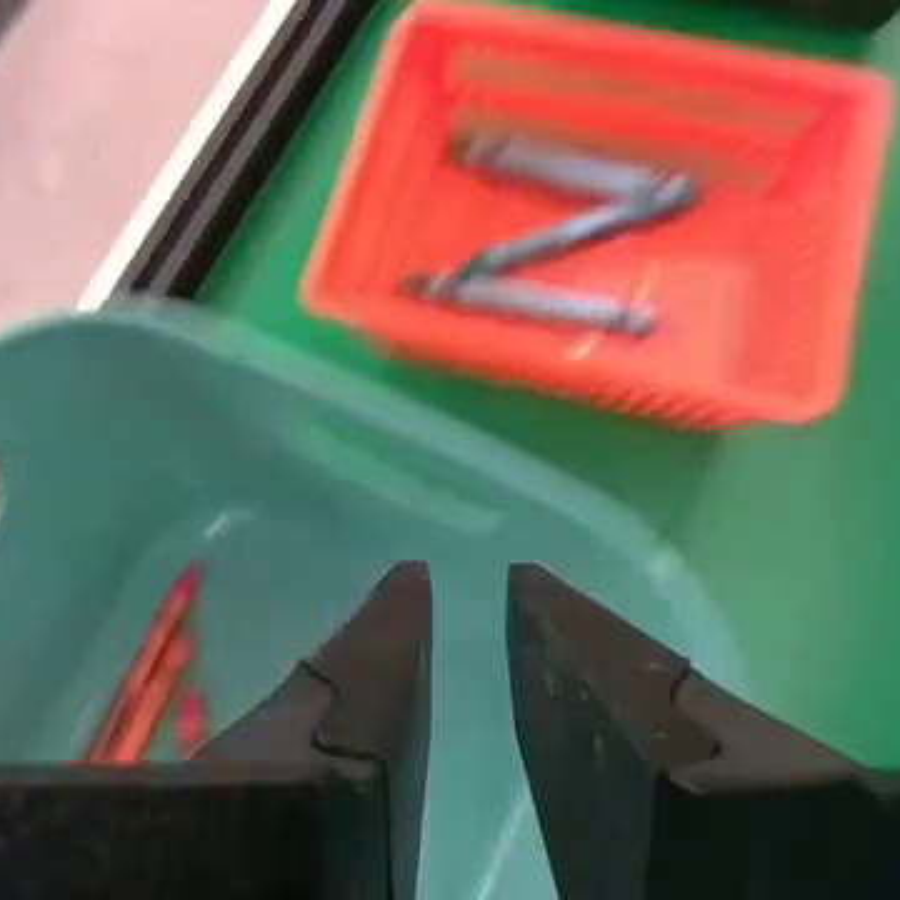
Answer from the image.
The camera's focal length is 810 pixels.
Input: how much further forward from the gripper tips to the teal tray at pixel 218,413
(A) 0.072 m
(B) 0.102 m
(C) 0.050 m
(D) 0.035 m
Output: (B)
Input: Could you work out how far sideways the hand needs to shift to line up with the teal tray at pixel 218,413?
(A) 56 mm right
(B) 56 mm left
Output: (B)
